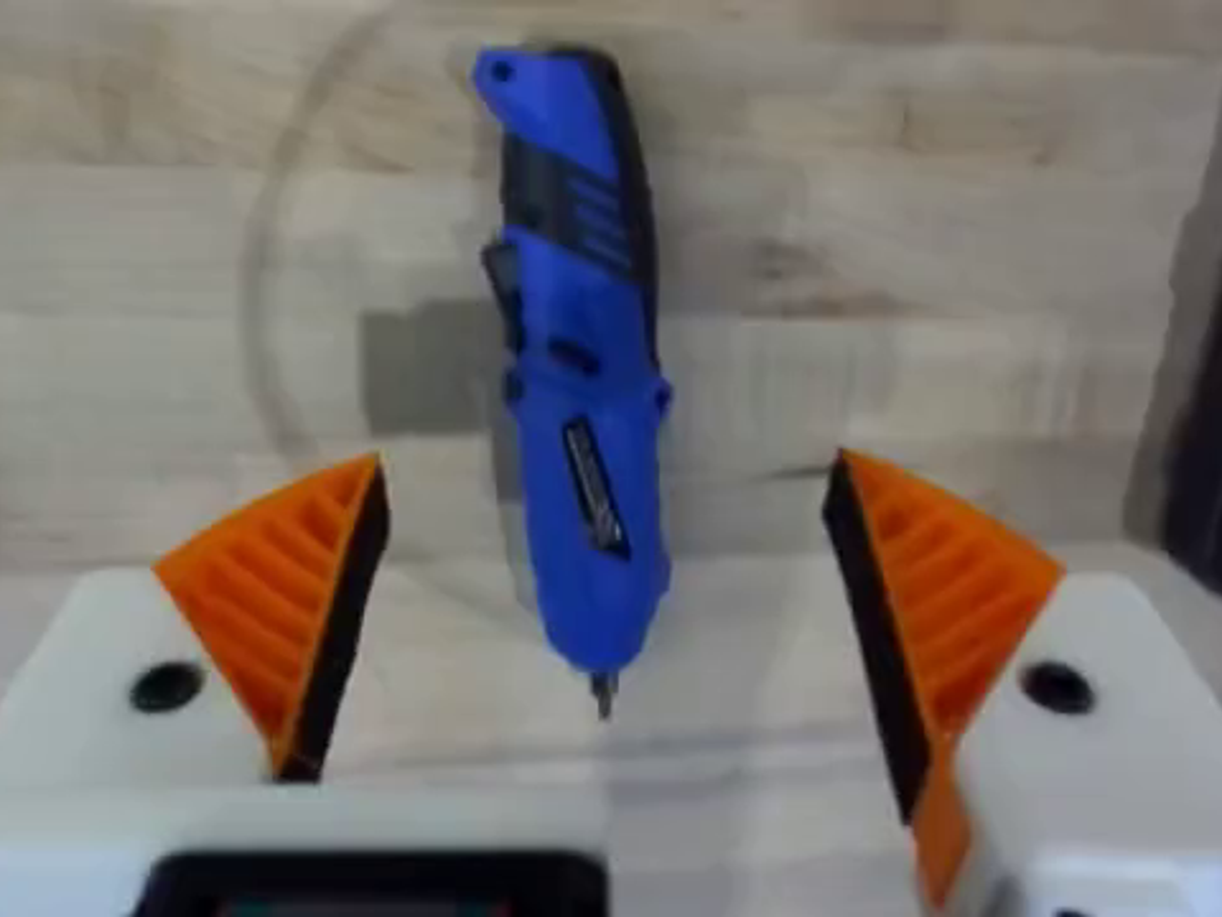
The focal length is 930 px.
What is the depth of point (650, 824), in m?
0.388
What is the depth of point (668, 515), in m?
0.347
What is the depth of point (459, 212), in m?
0.304
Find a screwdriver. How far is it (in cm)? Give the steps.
Pixel: (579, 383)
Opposite edges: (548, 50), (614, 693)
Size in the image = √((614 − 548)² + (693 − 50)²) = 646 px
Physical size ≈ 21.5 cm
Depth = focal length × physical size / size in the image = 930 × 21.5 / 646 = 31.0 cm
